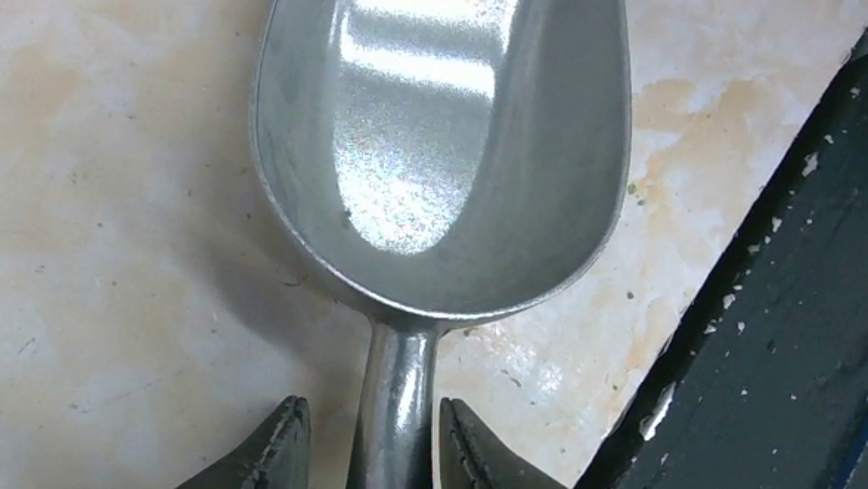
I need to line up with the silver metal scoop at (439, 110). How far sideways?
=> Right: 1.6 centimetres.
fingertips to the silver metal scoop at (439, 110), forward component along the approach axis only?
a: 10.8 centimetres b: 6.5 centimetres
=> b
